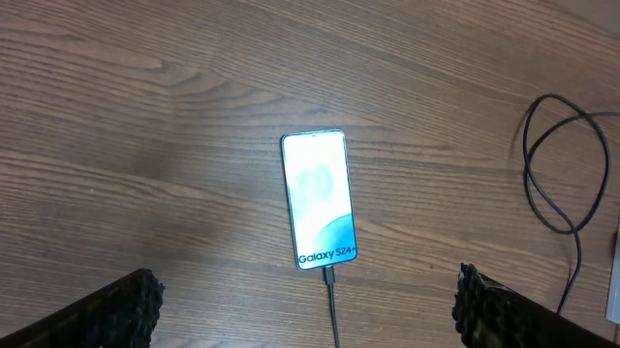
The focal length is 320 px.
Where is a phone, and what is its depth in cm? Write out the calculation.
Position in the image: (313, 149)
Edges: (312, 131), (326, 265)
Apparent span = sqrt((326 - 312)**2 + (265 - 131)**2) = 135 px
Real span ~ 15.6 cm
Depth = focal length * real span / apparent span = 320 * 15.6 / 135 = 37.0 cm
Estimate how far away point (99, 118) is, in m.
0.31
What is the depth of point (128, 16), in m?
0.32
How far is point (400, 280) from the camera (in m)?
0.41
